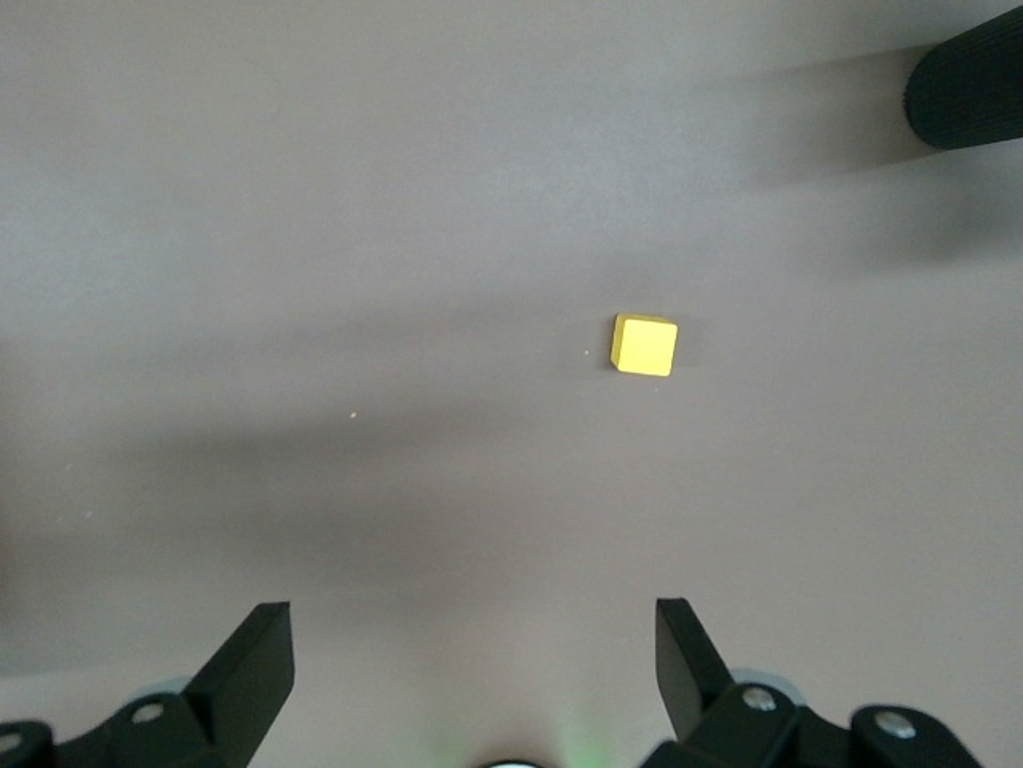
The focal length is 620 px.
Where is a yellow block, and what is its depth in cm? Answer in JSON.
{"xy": [644, 340], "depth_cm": 58.5}
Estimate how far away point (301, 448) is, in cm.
65.1
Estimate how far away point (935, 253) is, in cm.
60.2
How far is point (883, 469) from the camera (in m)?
0.655
